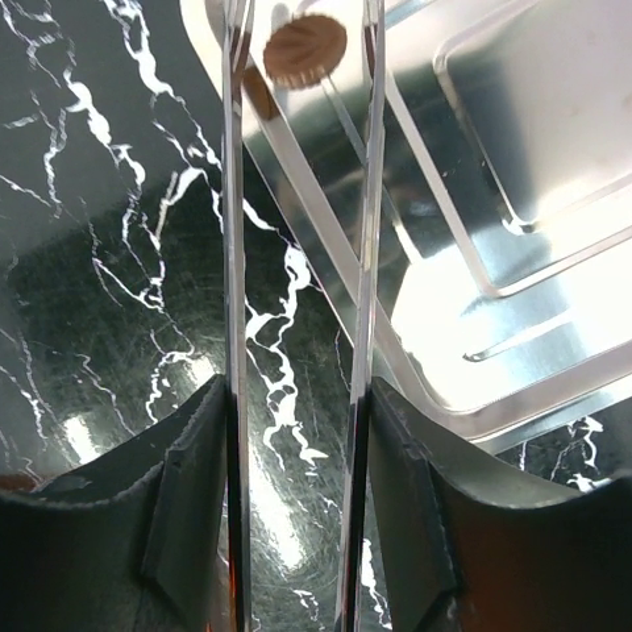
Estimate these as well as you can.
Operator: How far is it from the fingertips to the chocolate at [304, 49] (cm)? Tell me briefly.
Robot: The Euclidean distance from the gripper fingertips to the chocolate at [304, 49] is 15.0 centimeters.
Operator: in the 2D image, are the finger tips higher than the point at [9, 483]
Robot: Yes.
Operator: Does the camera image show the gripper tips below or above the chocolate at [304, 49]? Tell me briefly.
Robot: In the camera image, the gripper tips are below the chocolate at [304, 49].
